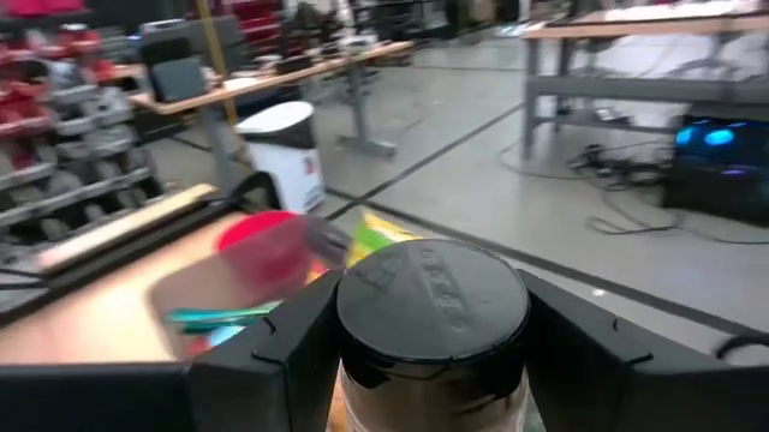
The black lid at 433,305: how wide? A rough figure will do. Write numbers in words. Forty-two millimetres.
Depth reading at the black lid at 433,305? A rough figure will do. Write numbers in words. Eighty-six millimetres.
